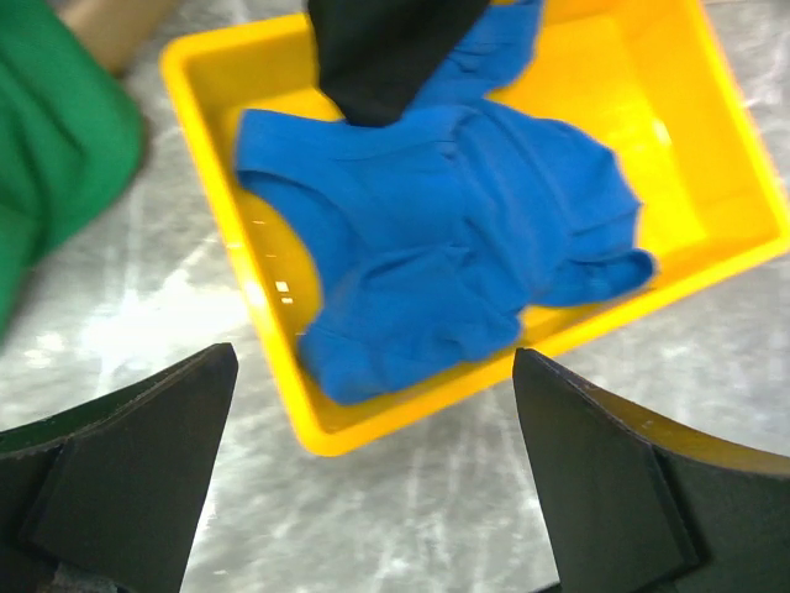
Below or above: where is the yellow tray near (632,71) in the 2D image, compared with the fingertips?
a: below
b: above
b
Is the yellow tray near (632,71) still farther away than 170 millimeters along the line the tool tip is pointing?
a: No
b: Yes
b
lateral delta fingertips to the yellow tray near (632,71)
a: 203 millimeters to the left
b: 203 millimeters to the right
b
